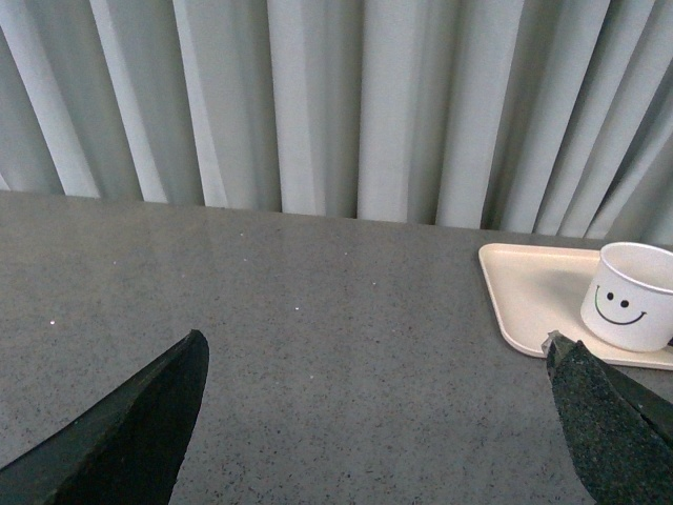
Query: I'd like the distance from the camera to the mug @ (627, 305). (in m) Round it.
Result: Approximately 0.41 m.
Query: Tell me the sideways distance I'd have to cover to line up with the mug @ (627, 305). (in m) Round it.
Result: Best guess: 0.28 m to the right.
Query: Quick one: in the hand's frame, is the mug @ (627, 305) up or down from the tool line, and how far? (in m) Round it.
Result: Shift 0.18 m down.
